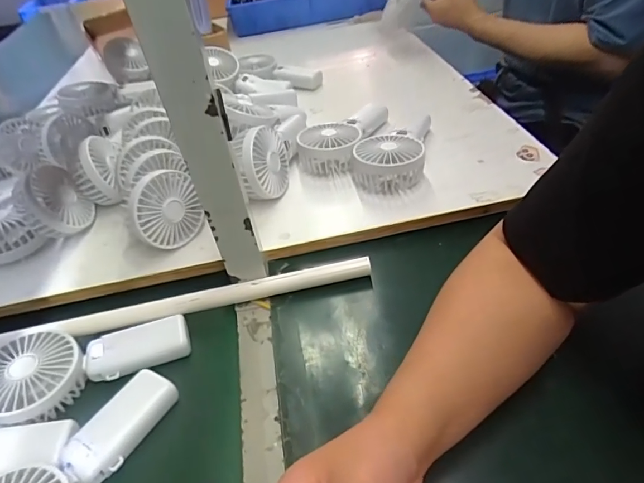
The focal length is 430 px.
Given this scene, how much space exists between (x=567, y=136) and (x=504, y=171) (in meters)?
0.407

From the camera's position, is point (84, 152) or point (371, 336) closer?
point (371, 336)

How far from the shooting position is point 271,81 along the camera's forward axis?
0.778 meters

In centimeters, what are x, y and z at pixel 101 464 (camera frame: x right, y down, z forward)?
(-17.0, 17.2, 33.1)

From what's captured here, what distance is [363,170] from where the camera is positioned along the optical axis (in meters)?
0.530

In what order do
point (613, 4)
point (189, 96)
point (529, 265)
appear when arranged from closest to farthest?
point (189, 96), point (529, 265), point (613, 4)

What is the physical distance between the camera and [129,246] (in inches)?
19.92

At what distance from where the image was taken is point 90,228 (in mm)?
550

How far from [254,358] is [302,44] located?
3.014 feet

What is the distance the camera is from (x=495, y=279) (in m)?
0.349

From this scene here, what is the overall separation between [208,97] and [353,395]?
0.869ft

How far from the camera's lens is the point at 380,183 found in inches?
20.74

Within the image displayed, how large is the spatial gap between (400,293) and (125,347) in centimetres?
27.7

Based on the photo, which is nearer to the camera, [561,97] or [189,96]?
[189,96]

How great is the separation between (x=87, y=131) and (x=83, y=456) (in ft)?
1.643

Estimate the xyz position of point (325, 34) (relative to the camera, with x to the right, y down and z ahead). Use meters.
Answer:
(0.009, -0.529, 1.093)

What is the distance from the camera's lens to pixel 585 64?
2.387 ft

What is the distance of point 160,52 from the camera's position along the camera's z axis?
0.292 metres

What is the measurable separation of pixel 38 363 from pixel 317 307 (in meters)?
0.262

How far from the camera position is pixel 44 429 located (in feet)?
1.185

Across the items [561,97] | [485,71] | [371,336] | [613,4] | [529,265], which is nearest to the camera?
[529,265]

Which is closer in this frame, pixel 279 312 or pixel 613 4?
pixel 279 312

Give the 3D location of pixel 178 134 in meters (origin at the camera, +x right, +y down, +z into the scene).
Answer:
(-0.111, -0.083, 0.331)
